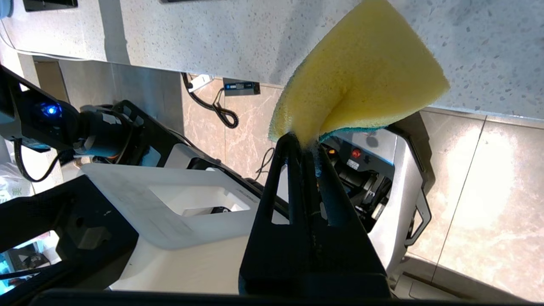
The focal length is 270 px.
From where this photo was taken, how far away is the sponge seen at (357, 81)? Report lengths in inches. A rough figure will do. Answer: ~5in.
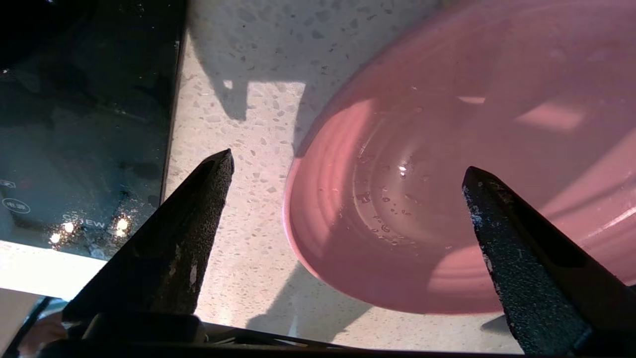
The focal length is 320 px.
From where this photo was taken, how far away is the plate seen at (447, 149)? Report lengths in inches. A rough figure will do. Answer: ~5in.
